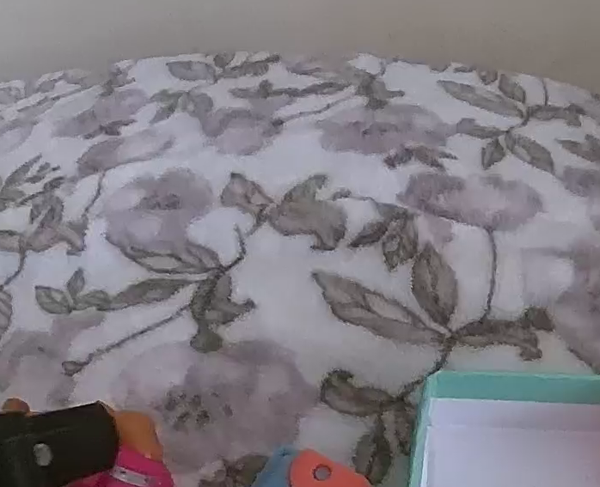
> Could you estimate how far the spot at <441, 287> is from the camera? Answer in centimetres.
That's 20.6 centimetres.
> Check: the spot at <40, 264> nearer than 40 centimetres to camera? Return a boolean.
true
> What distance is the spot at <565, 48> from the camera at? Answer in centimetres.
It's 35.4 centimetres away.
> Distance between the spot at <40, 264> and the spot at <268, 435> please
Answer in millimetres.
Somewhere around 163 millimetres.
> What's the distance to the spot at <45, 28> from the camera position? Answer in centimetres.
It's about 46.9 centimetres away.
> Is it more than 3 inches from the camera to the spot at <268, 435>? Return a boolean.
true
